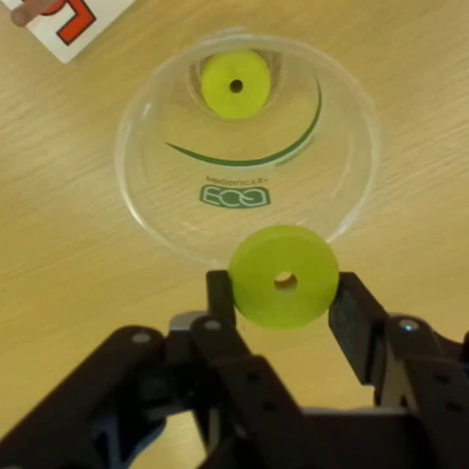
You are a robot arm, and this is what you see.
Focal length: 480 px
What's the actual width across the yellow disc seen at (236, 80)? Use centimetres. 3.7cm
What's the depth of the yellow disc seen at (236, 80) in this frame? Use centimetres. 26.0cm
